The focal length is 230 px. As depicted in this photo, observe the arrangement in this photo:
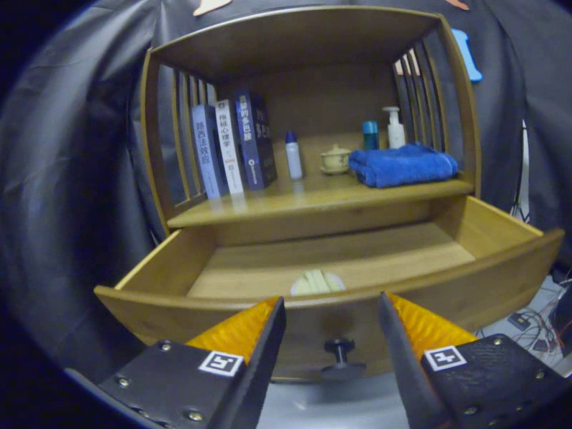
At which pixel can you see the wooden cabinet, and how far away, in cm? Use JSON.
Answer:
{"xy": [154, 151], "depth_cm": 35.3}

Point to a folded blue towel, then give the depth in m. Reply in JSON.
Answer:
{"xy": [403, 164], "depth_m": 0.347}

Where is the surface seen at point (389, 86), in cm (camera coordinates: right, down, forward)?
(28.7, -44.5, 54.9)

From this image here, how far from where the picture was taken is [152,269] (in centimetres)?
28.2

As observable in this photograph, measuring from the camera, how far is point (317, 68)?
559 mm

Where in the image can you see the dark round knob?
[339, 352]

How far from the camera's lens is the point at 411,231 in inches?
16.91

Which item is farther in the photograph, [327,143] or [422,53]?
[327,143]

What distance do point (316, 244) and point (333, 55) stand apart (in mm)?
548

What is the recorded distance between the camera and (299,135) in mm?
641

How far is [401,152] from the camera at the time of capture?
43.9 centimetres

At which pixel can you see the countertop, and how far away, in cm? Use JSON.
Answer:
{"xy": [304, 201], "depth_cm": 36.7}

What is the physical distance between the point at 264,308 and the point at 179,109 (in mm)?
482

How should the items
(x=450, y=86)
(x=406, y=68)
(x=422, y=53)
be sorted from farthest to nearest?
1. (x=450, y=86)
2. (x=406, y=68)
3. (x=422, y=53)

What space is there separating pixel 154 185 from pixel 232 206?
0.493 feet

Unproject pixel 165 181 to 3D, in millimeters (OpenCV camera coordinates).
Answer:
(-222, -65, 383)

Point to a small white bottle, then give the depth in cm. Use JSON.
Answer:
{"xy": [294, 156], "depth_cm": 57.1}

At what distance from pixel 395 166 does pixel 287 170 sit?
14.70 inches

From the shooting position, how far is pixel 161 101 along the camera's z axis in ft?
2.06

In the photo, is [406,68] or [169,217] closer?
[169,217]

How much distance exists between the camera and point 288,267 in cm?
39.8

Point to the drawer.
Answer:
(497, 269)

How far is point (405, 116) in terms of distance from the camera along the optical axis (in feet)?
1.77
